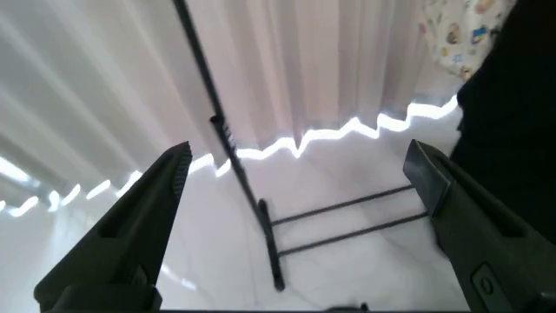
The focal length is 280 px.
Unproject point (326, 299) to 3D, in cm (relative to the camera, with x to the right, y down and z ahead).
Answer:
(18.9, 53.9, 106.5)

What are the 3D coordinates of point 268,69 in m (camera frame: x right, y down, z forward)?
(-0.035, -0.370, 1.201)

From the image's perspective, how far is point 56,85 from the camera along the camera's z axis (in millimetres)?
1024

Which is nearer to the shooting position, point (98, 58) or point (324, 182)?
point (98, 58)

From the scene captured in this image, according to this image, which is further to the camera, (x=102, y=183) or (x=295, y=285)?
(x=102, y=183)

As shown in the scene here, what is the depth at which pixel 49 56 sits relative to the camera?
3.097ft

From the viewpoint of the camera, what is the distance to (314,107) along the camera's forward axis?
1.415m

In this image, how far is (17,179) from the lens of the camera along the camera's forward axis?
131.6 centimetres

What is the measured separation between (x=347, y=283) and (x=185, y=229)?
738 mm

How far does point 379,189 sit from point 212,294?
2.810 ft

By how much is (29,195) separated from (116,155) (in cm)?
53.4

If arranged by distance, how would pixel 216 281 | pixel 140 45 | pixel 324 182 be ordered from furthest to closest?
pixel 324 182
pixel 216 281
pixel 140 45

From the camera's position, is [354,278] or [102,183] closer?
[354,278]

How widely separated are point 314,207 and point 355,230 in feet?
0.671

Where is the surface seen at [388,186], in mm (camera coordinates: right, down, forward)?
(523, 136, 1314)

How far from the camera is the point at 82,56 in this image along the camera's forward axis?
0.972 metres

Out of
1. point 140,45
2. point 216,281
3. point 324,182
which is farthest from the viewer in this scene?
point 324,182

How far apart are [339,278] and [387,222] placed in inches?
12.86

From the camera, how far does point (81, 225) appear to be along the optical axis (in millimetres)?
1363

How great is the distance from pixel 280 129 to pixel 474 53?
942 millimetres

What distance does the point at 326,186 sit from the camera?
4.447ft

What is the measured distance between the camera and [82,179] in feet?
4.613

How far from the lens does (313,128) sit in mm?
1521
